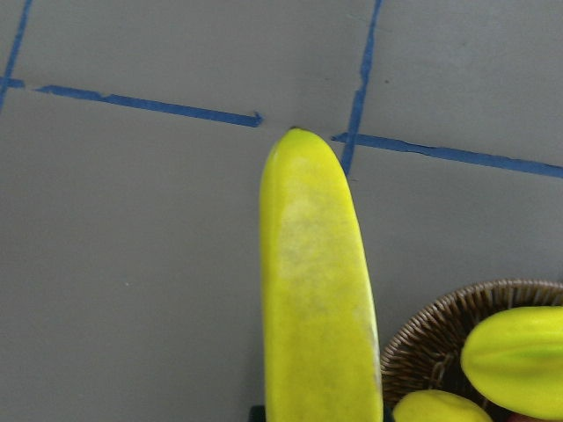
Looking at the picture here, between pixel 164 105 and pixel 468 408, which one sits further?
pixel 164 105

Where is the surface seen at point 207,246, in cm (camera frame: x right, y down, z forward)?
(-7.2, 3.5, 38.7)

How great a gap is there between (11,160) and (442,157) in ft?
1.46

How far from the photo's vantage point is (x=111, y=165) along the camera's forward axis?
1.377 ft

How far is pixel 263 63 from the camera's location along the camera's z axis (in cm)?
40.0

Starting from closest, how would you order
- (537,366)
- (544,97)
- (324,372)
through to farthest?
(324,372) → (537,366) → (544,97)

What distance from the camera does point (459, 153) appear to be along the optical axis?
1.150 feet

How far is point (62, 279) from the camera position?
414mm

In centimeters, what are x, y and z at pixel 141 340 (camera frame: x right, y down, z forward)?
(-13.5, 12.5, 38.9)

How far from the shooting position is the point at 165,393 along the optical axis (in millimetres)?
377

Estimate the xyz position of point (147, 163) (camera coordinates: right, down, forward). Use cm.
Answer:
(-13.7, -4.7, 41.1)

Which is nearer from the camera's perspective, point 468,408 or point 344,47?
point 468,408

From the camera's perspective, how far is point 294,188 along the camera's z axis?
0.467ft

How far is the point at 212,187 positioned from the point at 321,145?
0.25m

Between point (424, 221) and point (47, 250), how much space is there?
1.230 ft

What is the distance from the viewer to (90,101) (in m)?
0.43

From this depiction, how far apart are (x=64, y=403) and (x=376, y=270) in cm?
32.8

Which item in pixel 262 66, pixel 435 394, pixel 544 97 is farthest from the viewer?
pixel 262 66

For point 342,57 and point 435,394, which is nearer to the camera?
point 435,394

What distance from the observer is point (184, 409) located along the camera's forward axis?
0.37 meters

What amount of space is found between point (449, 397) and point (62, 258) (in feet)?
1.23

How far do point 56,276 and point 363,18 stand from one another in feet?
1.30

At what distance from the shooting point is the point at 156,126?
0.41 m
